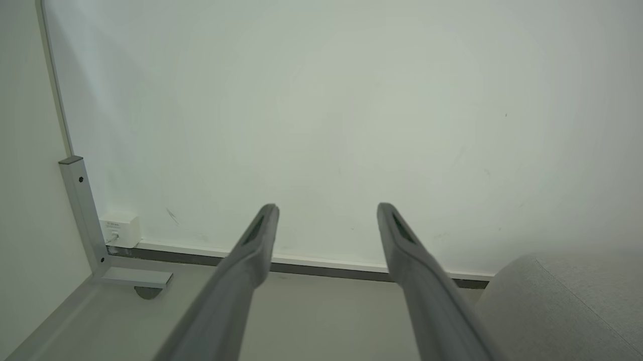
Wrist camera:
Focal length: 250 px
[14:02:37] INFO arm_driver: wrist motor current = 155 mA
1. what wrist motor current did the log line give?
the wrist motor current was 155 mA.
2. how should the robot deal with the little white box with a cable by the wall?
gently, without tugging the cable
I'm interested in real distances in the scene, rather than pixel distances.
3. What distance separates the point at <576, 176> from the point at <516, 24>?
50.1 cm.
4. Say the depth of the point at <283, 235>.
75.9 cm.
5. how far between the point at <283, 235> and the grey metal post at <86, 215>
48.2 cm.
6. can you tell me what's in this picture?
two grey gripper fingers point toward a plain white wall, with a grey metal post and a small white box on the left and a pale, rounded fabric-looking thing at the lower right.
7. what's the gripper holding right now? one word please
nothing
